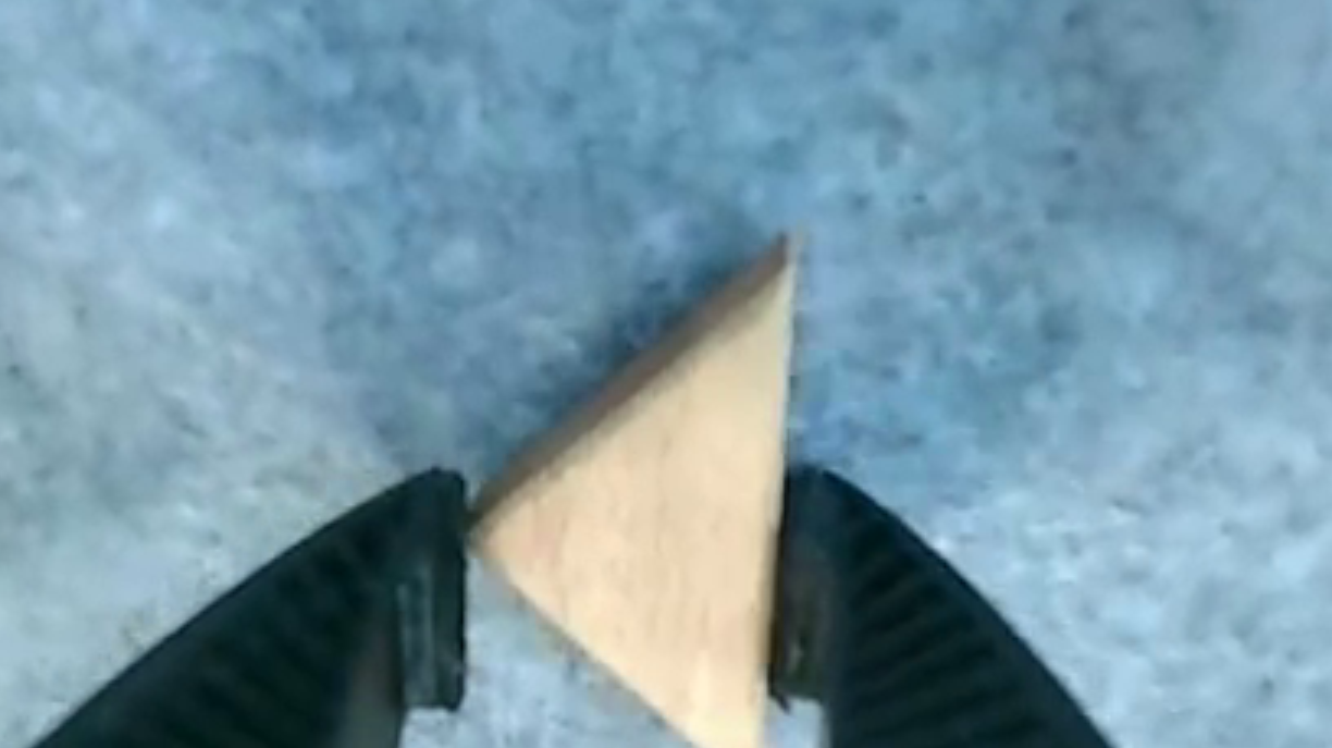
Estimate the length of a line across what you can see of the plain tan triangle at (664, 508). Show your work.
Actual span: about 2.3 cm
Edges: (484, 496), (777, 516)
Span in pixels = sqrt((777 - 484)^2 + (516 - 496)^2) = 294 px
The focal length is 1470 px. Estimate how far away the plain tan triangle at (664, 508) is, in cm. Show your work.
Depth = focal length * actual span / span in pixels = 1470 * 2.3 / 294 = 11.5 cm
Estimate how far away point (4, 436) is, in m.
0.122
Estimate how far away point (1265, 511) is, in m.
0.115
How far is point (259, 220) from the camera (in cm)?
11.3
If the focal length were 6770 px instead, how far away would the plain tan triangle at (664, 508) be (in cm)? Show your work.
Depth = focal length * actual span / span in pixels = 6770 * 2.3 / 294 = 53.0 cm
